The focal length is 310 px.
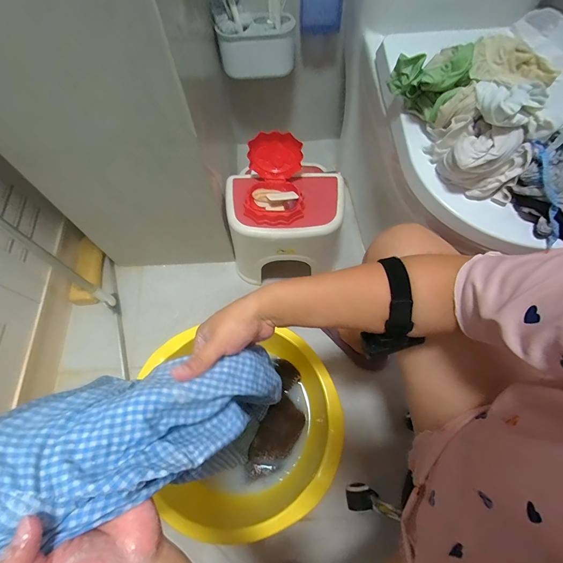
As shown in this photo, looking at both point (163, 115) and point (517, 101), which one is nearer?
point (517, 101)

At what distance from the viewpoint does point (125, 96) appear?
17.78 inches

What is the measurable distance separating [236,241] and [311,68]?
0.559m

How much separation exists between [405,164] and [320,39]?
549 mm

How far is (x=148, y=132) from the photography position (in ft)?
1.673

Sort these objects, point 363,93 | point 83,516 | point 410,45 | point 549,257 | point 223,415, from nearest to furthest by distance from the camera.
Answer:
point 83,516 → point 549,257 → point 223,415 → point 410,45 → point 363,93

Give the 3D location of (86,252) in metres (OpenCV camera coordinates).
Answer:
(-0.562, -0.083, 0.883)

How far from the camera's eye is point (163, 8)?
0.656 m

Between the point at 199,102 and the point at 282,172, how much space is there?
1.081 feet

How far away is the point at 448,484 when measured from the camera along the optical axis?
345mm

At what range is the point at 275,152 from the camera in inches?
27.29

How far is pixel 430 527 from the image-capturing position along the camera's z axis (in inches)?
13.15

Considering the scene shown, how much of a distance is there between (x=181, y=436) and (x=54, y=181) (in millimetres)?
560

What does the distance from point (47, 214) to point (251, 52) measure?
0.650m

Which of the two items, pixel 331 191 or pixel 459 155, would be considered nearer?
pixel 459 155

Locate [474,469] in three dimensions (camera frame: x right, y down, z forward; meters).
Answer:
(0.198, 0.192, 0.313)

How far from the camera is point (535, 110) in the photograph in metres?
0.371

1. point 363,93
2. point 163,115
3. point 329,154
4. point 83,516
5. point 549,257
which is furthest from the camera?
point 329,154

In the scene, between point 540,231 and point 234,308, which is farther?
point 540,231

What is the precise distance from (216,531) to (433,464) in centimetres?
36.6

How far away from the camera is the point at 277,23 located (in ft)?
2.343

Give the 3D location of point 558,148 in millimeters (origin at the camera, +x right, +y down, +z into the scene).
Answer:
(346, -166, 381)

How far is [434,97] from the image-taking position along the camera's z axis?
0.453m
